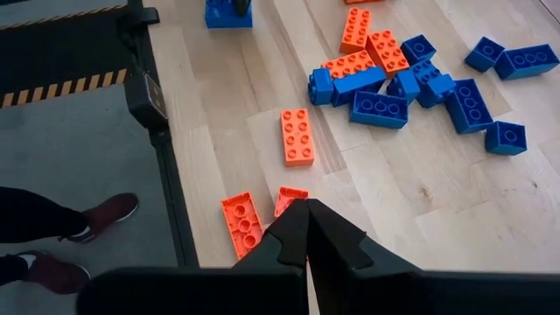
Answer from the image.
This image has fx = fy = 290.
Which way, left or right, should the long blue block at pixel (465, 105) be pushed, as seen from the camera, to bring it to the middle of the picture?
left
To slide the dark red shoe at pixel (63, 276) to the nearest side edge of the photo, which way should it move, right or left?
left
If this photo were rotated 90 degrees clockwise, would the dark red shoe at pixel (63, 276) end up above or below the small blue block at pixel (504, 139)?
above
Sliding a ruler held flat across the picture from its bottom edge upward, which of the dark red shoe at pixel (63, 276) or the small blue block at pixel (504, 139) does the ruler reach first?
the dark red shoe
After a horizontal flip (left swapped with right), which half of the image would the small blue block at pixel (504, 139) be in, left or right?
left
